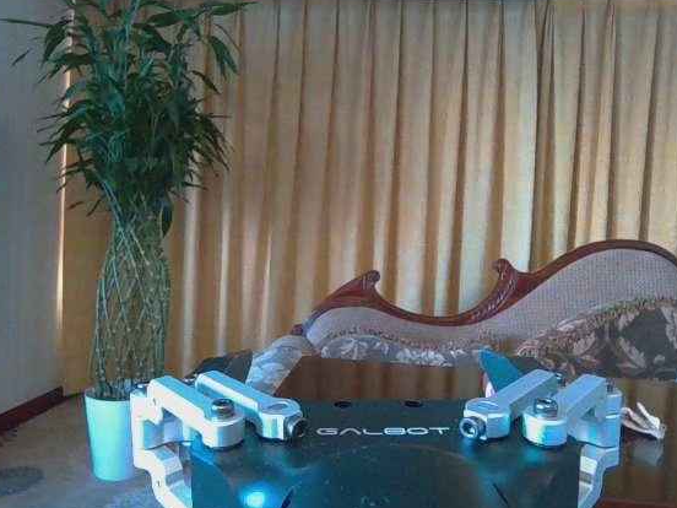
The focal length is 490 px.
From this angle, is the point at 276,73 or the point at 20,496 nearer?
the point at 20,496

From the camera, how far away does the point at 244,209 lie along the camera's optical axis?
2695 millimetres

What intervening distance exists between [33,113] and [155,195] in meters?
1.05

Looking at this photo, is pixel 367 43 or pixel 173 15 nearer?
pixel 173 15

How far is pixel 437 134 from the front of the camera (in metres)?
2.58

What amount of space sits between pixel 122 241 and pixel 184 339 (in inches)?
35.29

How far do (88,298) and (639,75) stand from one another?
3261mm

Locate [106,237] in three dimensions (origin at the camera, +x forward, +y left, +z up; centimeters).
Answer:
(267.0, 128.7, 9.2)

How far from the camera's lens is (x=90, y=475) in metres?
2.03

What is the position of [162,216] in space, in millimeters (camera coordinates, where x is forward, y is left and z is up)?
(2249, 820, 175)

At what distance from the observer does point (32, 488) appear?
1.93 m

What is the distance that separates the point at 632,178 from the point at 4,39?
3.23 m

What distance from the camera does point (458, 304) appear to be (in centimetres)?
258.2

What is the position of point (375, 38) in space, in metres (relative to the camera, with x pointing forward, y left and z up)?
(2.599, -0.204, 1.173)

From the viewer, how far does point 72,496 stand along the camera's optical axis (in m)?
1.88

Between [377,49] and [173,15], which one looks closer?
[173,15]

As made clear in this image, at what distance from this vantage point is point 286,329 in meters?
2.69

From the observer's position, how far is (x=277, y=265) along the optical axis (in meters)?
2.69

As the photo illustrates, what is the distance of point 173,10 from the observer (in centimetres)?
202.6

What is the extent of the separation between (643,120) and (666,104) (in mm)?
141

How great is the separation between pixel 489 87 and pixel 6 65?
7.940ft
